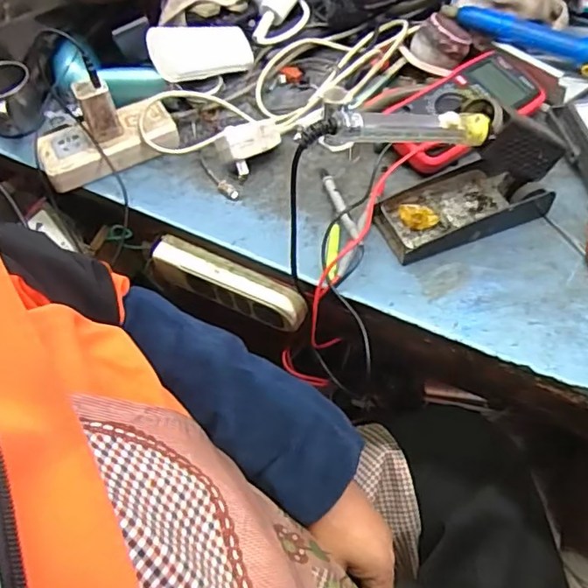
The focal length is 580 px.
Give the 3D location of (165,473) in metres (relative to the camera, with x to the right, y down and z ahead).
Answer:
(-0.064, 0.089, 0.286)

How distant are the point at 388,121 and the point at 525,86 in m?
0.31

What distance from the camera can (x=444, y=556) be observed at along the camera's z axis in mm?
565

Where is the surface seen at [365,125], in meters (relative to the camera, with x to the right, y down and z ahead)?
(0.052, -0.123, 0.422)

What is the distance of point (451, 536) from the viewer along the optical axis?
563 mm

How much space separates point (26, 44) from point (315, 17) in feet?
1.18

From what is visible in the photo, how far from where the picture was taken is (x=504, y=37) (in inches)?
27.17

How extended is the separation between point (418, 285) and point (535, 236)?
0.428 feet

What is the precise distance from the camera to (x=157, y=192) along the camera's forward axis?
63.8 centimetres

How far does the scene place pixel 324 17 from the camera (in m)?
0.75

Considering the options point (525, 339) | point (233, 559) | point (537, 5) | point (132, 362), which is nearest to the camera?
point (233, 559)

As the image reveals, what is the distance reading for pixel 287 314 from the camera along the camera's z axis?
57.8 centimetres

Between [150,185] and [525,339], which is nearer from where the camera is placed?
[525,339]

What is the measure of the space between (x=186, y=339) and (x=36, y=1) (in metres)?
0.51

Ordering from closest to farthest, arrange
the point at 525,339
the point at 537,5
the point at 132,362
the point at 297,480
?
1. the point at 132,362
2. the point at 297,480
3. the point at 525,339
4. the point at 537,5

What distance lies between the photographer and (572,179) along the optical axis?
604 millimetres

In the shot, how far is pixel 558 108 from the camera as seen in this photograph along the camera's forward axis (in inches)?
25.48

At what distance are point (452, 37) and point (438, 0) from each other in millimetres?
66

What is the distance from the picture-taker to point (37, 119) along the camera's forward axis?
0.72 m

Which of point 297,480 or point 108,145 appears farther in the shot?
point 108,145

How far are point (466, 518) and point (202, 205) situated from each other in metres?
0.41

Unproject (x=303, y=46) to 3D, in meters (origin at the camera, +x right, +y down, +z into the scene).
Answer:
(0.012, -0.318, 0.742)

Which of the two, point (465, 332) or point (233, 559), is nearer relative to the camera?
point (233, 559)
